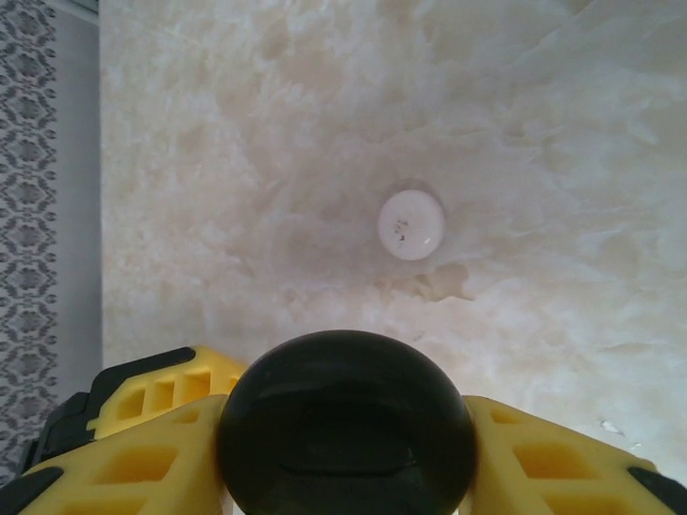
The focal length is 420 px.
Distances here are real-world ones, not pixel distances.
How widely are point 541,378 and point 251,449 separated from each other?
0.236 metres

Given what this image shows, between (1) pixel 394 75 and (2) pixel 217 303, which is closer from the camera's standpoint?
(1) pixel 394 75

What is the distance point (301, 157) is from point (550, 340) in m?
0.248

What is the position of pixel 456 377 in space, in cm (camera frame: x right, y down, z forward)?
(7.9, 8.0, 29.3)

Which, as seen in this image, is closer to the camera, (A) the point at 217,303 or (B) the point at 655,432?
(B) the point at 655,432

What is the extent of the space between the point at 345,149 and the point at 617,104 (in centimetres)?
19.0

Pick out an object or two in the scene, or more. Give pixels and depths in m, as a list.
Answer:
- round white case [410,225]: 0.291 m

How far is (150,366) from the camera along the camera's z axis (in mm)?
144

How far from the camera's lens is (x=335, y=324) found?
1.164ft

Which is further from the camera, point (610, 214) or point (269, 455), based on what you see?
point (610, 214)

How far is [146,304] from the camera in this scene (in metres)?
0.529

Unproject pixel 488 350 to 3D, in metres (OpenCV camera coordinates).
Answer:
(0.097, 0.059, 0.280)

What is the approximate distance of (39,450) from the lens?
146 millimetres

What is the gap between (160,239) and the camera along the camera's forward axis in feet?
1.674

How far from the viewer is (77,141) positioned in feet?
2.098

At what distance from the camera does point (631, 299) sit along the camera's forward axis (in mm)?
234

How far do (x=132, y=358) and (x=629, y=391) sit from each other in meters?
0.543

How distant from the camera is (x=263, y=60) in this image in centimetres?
40.5
